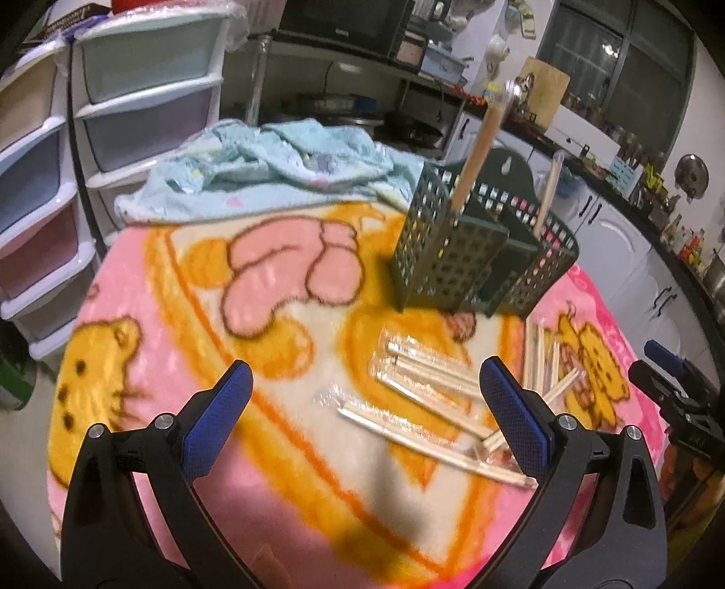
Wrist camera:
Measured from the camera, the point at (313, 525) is 12 cm away.
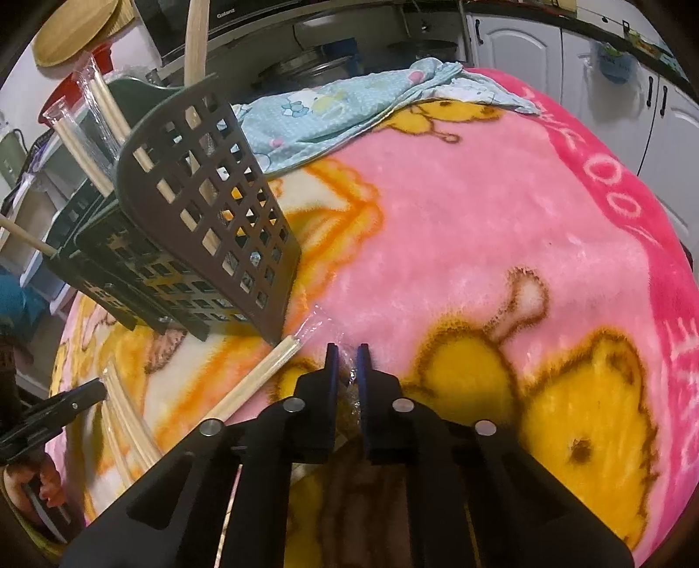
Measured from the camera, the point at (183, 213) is 8 cm away.
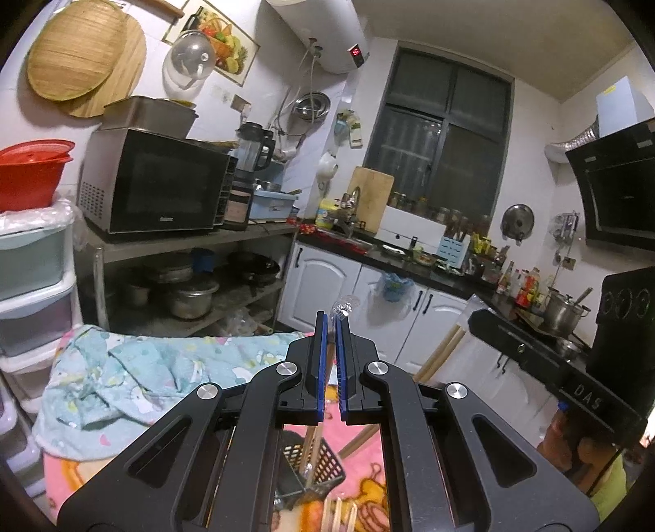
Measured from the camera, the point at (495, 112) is 157 cm away.
